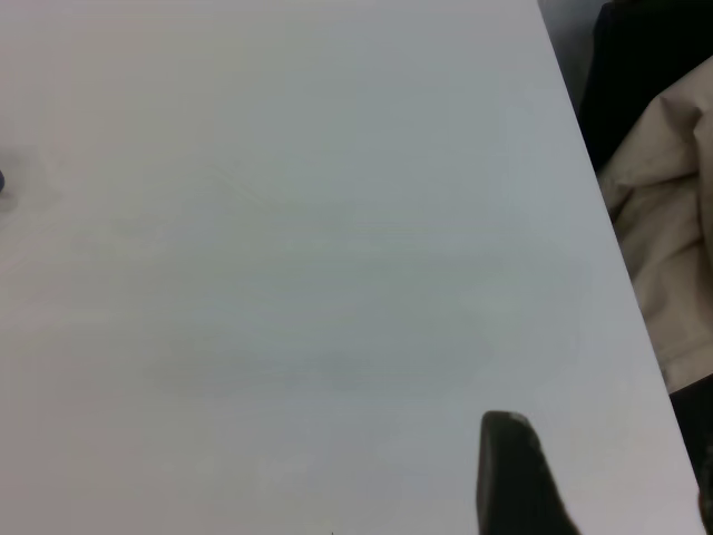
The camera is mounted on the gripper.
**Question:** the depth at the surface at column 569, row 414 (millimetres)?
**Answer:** 486

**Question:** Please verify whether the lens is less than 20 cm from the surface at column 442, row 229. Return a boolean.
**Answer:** False

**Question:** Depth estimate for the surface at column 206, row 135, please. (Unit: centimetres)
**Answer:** 59.9

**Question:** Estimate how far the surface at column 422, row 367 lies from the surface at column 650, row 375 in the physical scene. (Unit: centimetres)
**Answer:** 16.7

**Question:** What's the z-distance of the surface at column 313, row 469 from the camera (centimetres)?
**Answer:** 45.9

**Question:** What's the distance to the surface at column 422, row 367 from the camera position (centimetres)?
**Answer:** 50.1

